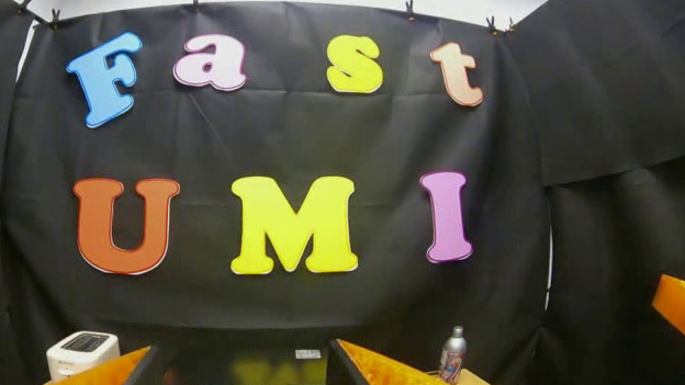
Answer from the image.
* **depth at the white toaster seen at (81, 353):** 48 cm
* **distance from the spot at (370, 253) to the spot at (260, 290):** 30 cm
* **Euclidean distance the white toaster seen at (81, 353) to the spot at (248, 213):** 55 cm
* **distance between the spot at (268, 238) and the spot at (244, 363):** 40 cm
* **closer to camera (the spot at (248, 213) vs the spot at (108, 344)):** the spot at (108, 344)
